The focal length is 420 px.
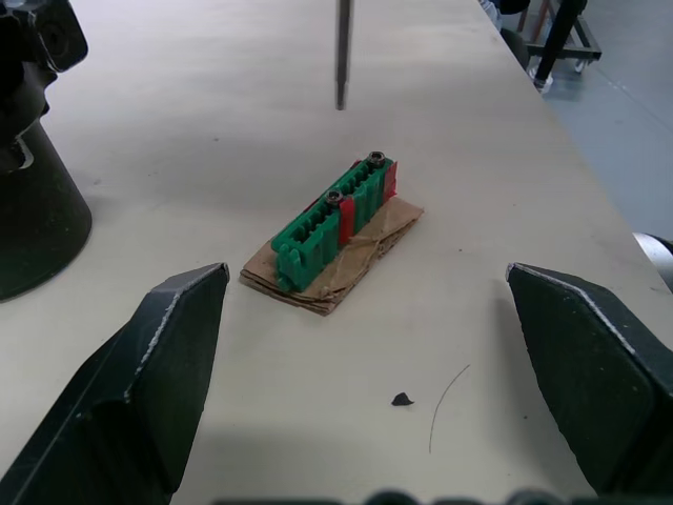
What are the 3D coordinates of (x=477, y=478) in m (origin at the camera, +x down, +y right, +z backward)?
(0.044, 0.028, -0.079)

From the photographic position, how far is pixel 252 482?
0.08 meters

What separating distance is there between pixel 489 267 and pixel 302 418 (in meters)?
0.07

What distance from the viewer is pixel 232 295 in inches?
4.36

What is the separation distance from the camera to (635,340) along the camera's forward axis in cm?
6.5

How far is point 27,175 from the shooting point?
9.6 centimetres

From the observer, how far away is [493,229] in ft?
0.41

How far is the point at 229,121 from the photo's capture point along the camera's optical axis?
0.17 m

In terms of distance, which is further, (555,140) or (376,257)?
(555,140)

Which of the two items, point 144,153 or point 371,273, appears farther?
point 144,153

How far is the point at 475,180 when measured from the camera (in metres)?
0.14

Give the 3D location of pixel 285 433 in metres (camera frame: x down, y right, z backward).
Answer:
(0.038, -0.010, -0.086)

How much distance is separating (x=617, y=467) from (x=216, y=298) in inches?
3.14

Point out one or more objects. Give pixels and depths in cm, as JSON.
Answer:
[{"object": "green block", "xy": [333, 219], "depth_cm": 10.6}]

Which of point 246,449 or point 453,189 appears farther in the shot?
point 453,189

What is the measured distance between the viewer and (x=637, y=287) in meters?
0.11

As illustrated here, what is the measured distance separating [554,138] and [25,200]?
0.17 m
